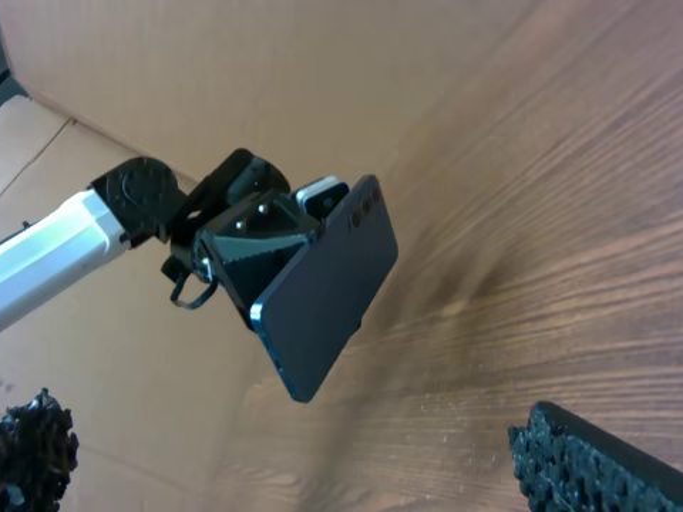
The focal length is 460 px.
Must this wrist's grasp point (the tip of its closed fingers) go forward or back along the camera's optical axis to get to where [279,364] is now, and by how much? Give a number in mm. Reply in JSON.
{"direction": "forward", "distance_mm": 160}

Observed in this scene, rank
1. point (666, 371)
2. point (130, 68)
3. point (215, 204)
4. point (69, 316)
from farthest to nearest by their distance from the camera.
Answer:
point (69, 316)
point (130, 68)
point (215, 204)
point (666, 371)

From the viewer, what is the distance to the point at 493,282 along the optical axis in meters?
0.383

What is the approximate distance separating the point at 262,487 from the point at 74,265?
0.412m

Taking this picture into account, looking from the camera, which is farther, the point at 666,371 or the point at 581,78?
the point at 581,78

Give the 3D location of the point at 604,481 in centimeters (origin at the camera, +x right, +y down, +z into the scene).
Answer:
(4.0, 3.5, 7.5)

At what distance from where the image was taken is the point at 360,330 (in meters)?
0.570

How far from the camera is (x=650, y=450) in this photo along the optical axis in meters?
0.224

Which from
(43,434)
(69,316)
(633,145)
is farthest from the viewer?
(69,316)

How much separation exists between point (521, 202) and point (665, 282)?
0.158m

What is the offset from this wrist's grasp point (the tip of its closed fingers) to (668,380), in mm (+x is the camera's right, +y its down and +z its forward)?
(163, 25, 137)

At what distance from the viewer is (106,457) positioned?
2.879 ft

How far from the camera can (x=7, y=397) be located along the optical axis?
836 millimetres

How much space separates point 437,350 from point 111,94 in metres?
0.863

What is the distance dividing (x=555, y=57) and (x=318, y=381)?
1.279ft

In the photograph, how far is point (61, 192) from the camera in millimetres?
988

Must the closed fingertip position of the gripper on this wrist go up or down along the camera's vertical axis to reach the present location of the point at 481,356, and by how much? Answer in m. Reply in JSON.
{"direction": "down", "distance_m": 0.040}

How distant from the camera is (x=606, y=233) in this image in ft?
1.000

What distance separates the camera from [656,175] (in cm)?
29.2

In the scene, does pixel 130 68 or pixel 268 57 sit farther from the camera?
pixel 130 68

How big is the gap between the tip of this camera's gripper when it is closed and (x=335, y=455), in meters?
0.421

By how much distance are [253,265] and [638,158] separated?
0.864 ft

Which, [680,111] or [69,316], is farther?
[69,316]

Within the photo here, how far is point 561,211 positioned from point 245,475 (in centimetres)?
59.3

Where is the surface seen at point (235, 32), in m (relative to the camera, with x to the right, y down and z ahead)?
(-0.165, -0.348, 0.700)

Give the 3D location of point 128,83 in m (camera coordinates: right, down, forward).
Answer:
(-0.419, -0.340, 0.871)

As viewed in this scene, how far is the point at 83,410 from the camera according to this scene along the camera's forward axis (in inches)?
34.83
